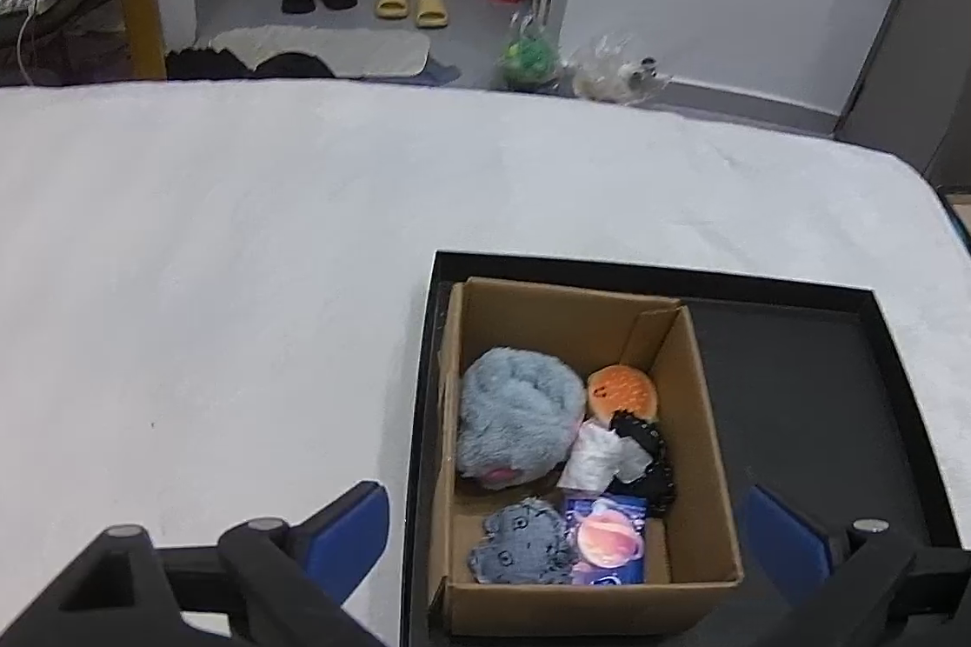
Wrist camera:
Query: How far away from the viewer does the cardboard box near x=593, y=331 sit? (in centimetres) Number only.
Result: 44.1
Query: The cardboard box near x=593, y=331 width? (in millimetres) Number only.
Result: 156
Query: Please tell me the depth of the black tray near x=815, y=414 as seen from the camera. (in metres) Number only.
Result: 0.515
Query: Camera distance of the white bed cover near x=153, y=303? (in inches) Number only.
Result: 18.7
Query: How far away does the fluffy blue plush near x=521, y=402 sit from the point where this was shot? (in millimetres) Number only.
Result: 386
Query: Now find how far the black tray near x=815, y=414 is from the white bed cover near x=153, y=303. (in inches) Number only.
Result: 22.5
